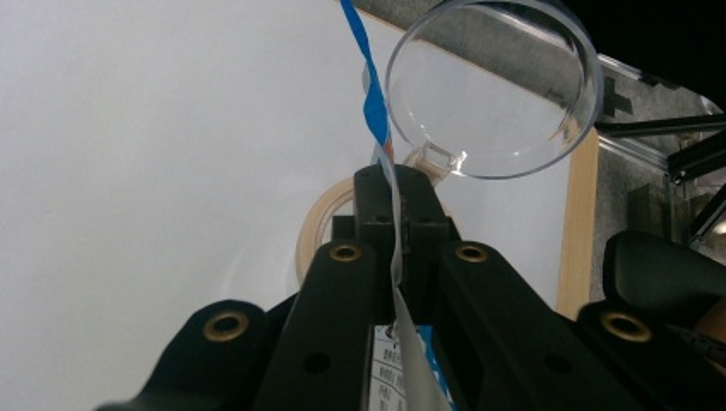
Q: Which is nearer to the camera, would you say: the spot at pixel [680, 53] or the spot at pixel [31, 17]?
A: the spot at pixel [31, 17]
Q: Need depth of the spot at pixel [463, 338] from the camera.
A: about 6.6 cm
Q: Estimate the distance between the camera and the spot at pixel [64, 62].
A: about 26.1 cm
